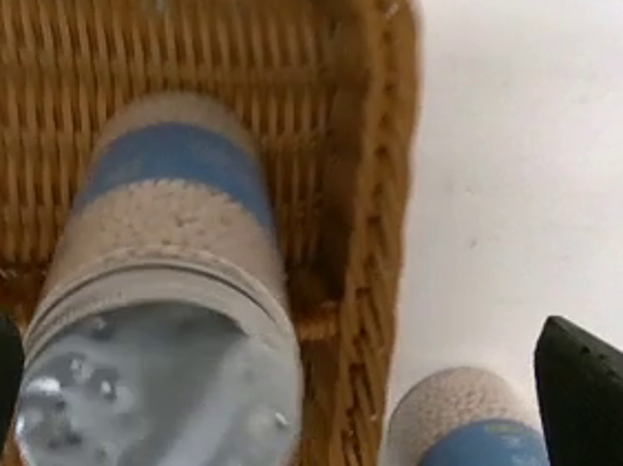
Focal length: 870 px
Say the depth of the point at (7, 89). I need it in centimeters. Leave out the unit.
29.1
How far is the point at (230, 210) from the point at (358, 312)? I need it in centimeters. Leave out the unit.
8.9
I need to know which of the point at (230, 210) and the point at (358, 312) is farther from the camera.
point at (358, 312)
